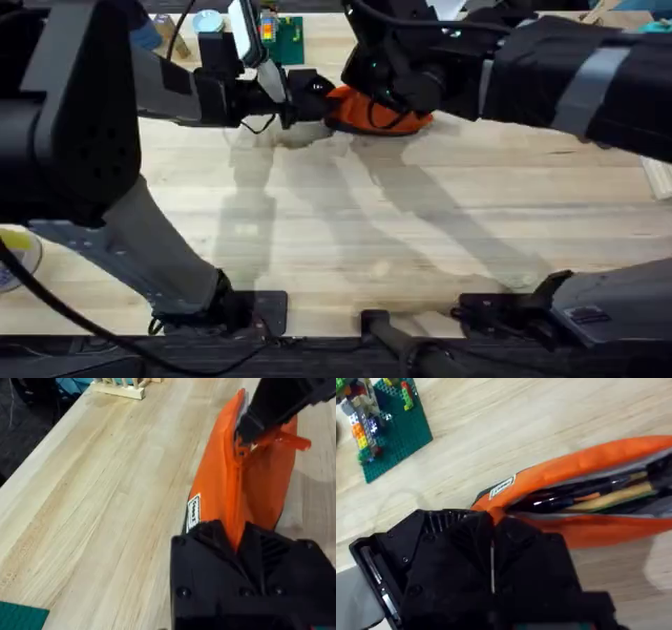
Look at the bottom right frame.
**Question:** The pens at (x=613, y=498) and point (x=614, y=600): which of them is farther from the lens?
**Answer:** point (x=614, y=600)

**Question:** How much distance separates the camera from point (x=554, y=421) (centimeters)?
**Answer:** 31.5

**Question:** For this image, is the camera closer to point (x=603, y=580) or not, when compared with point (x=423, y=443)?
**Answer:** yes

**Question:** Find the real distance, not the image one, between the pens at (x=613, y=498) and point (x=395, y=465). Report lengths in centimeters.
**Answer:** 34.7

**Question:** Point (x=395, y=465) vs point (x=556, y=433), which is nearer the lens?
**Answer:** point (x=556, y=433)

